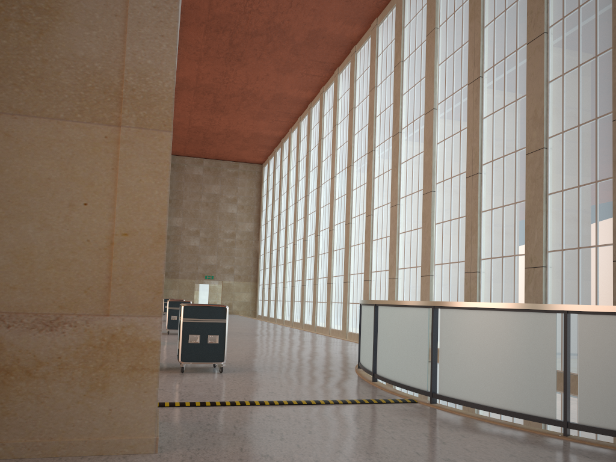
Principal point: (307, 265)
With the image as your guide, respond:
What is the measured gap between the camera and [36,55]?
5.66 metres

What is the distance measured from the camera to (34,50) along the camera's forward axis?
566cm

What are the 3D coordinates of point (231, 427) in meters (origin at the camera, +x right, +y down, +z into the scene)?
(-1.00, 2.12, 6.98)

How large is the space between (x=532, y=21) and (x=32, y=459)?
1754 cm

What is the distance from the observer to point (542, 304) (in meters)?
7.40

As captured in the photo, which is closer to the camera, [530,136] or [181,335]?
[181,335]

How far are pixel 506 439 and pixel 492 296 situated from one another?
38.2 ft

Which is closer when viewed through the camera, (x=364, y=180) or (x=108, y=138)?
(x=108, y=138)

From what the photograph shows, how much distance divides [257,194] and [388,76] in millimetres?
35303

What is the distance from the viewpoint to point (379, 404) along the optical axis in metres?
8.97

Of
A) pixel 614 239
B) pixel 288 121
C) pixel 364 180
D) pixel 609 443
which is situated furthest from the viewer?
pixel 288 121

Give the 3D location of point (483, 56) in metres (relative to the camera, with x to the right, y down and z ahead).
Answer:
(6.31, -7.50, 19.09)

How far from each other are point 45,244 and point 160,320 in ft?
4.68

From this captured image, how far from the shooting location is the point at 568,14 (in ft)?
49.5

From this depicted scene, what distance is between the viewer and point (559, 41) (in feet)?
50.7

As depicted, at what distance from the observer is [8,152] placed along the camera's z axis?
554 centimetres

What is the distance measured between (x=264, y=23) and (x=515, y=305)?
89.1ft

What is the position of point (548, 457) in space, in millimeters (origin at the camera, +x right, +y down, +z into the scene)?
(2754, 2195, 6099)

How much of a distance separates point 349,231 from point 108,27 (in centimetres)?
2614

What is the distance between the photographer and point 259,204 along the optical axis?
2411 inches

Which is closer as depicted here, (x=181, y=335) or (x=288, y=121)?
(x=181, y=335)

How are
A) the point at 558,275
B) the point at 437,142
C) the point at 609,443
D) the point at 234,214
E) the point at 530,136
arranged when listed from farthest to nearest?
the point at 234,214
the point at 437,142
the point at 530,136
the point at 558,275
the point at 609,443

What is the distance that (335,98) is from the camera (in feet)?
117
